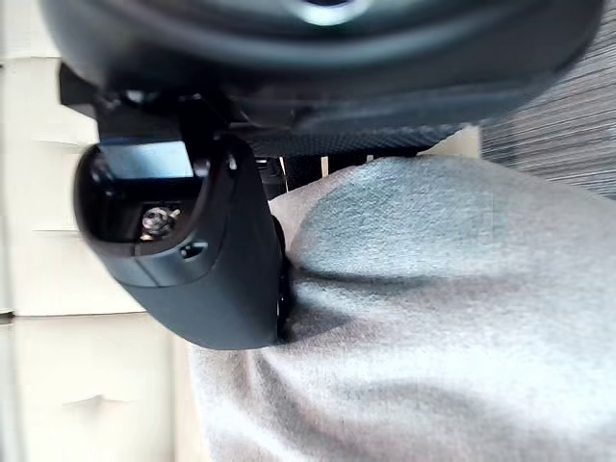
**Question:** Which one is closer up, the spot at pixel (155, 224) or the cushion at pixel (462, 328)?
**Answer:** The spot at pixel (155, 224).

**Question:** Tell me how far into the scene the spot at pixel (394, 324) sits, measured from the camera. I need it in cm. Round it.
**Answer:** About 8 centimetres.

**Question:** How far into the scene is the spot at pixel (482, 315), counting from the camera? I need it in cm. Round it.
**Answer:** About 8 centimetres.

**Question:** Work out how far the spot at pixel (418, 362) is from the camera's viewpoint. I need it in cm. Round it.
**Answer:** About 8 centimetres.

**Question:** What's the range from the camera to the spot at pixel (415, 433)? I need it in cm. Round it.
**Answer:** About 8 centimetres.

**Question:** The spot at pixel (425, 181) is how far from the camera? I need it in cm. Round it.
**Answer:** About 8 centimetres.

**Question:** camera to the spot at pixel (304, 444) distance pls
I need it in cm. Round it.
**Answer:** About 8 centimetres.

